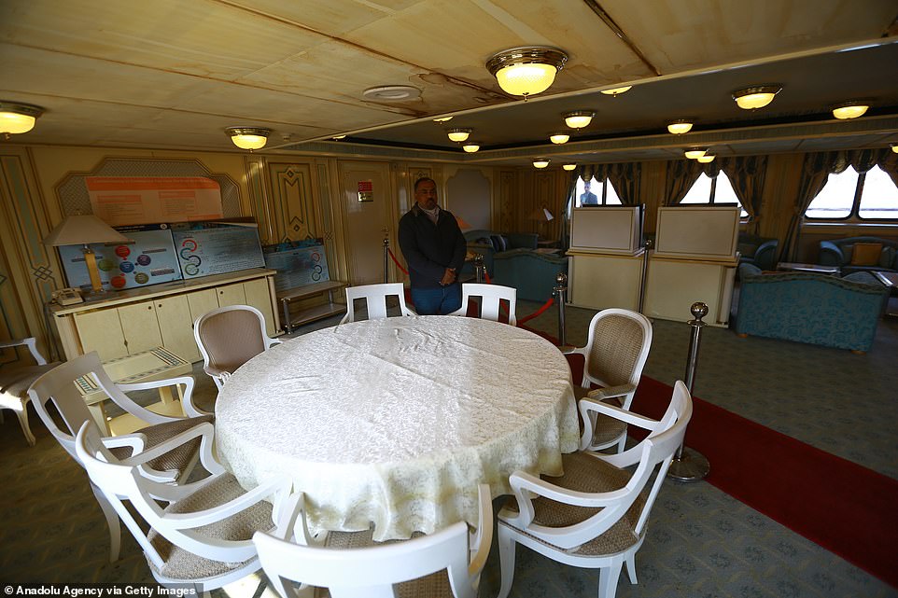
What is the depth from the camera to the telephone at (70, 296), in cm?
332.8
